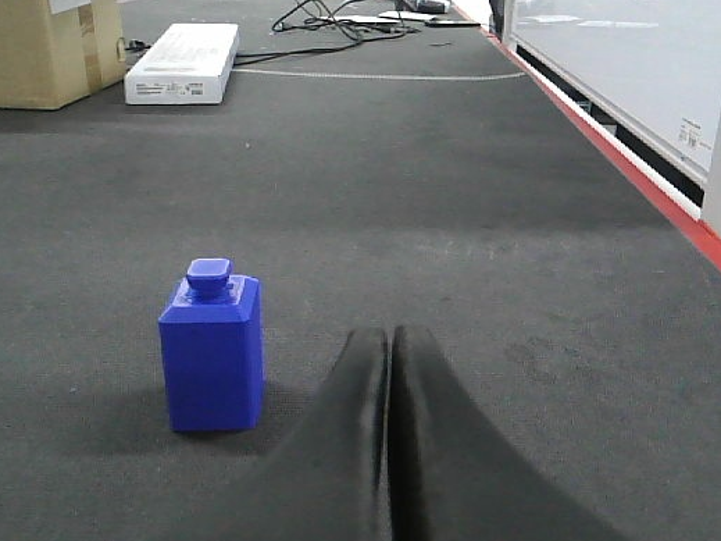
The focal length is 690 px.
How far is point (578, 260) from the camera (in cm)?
57.7
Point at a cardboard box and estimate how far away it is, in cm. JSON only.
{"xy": [35, 36], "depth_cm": 94.7}
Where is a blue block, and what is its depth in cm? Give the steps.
Location: (211, 319)
Edges: (206, 259), (215, 429)
Size in pixels = sqrt((215 - 206)^2 + (429 - 259)^2) = 170 px
True size ≈ 9.2 cm
Depth = focal length * true size / size in pixels = 690 * 9.2 / 170 = 37.3 cm
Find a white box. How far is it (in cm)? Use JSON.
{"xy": [186, 68], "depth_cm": 107.7}
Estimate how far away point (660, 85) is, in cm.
81.7
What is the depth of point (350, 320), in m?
0.48
